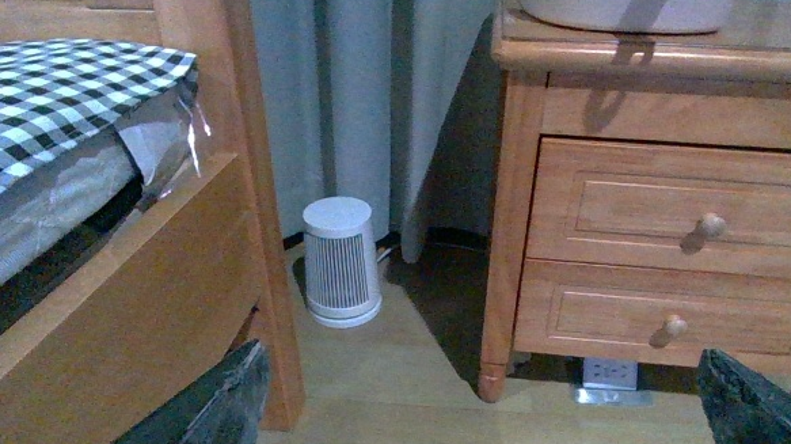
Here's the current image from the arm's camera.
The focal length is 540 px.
| the checked cover along-axis offset from the jaw tips | 27.5 centimetres |
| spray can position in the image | Not in frame |
